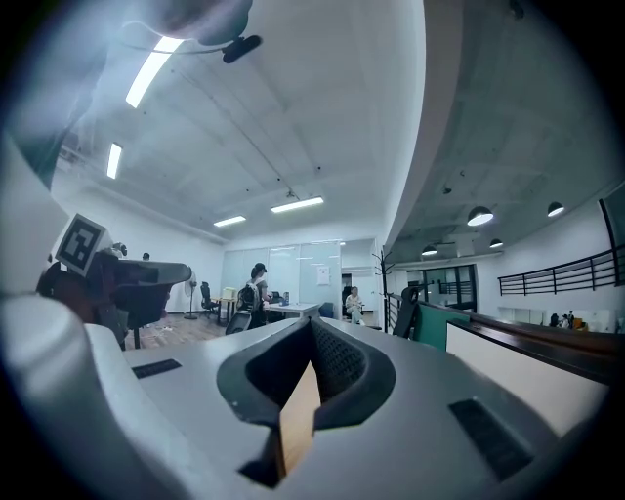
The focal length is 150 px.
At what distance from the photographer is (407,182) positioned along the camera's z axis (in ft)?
4.152

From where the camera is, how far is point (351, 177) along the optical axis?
3354 millimetres

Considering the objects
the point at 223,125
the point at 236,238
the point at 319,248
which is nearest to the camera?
the point at 223,125

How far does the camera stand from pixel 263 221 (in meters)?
4.952

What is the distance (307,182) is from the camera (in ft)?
11.848

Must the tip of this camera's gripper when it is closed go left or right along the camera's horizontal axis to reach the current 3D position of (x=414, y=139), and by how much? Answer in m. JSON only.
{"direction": "right", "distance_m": 0.784}

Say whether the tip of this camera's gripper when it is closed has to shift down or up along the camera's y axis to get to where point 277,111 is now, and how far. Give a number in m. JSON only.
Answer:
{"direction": "up", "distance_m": 2.302}

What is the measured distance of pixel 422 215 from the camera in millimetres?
3964

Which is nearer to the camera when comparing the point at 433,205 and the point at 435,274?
the point at 433,205

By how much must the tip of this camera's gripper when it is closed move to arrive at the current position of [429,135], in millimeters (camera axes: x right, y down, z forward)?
(845, -855, 631)

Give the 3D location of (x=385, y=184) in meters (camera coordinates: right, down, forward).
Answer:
(1.391, -1.200, 2.528)

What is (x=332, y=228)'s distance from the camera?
13.108 ft

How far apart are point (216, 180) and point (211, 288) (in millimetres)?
3748

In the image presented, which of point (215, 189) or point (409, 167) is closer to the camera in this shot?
point (409, 167)

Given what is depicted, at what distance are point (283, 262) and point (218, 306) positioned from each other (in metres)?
2.571

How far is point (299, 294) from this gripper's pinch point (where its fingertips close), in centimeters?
387.6

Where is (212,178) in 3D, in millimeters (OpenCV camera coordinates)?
(-2680, -1843, 3307)

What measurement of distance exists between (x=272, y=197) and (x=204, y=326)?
13.400 ft

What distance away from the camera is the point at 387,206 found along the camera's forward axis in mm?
2645

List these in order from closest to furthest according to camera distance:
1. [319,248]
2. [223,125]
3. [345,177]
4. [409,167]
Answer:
[409,167] < [223,125] < [345,177] < [319,248]

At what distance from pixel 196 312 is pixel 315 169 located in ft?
19.161

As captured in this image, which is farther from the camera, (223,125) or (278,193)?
(278,193)

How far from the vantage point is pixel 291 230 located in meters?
4.425

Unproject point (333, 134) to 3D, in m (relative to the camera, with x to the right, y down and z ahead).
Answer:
(0.391, -2.086, 2.330)

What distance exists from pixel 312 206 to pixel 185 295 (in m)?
5.079

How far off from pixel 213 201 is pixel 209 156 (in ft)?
6.550

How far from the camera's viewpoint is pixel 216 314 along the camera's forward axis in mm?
4357
